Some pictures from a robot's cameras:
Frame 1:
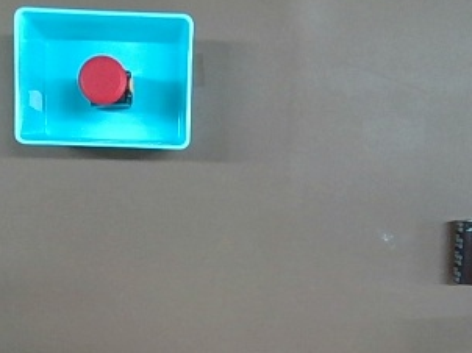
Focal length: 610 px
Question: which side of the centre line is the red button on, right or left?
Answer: left

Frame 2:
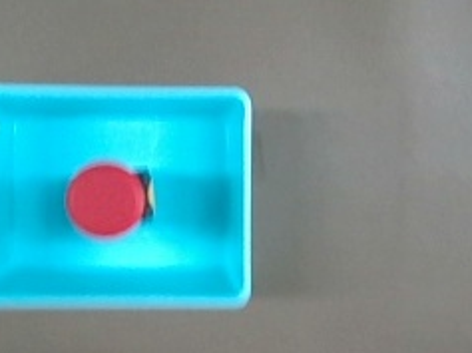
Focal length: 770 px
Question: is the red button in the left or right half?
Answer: left

